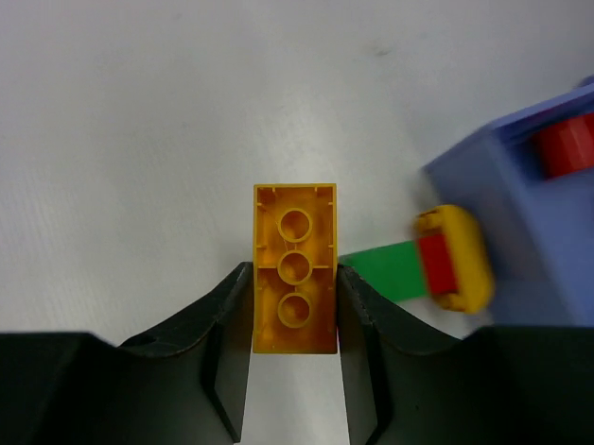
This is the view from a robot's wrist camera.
distance camera to the spot at 244,380:
11.6 cm
the spot at 421,59 distance from lens:
26.1 cm
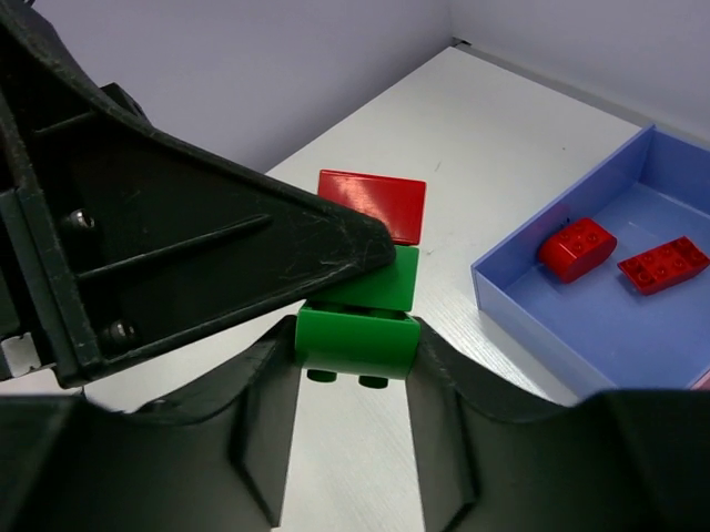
distance camera to the spot at 125,331:
10.8 cm
the spot at 291,257 distance from lens:
11.7 cm
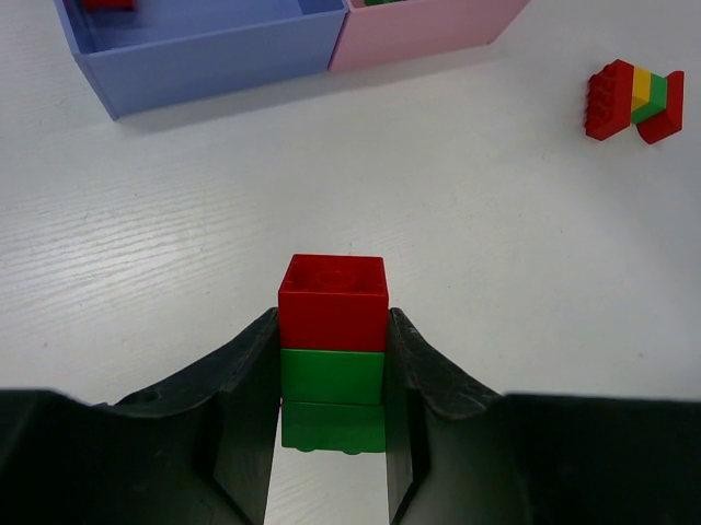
distance camera to the spot at 675,243:
40.5 cm
the spot at 440,152 distance from lens:
35.7 cm
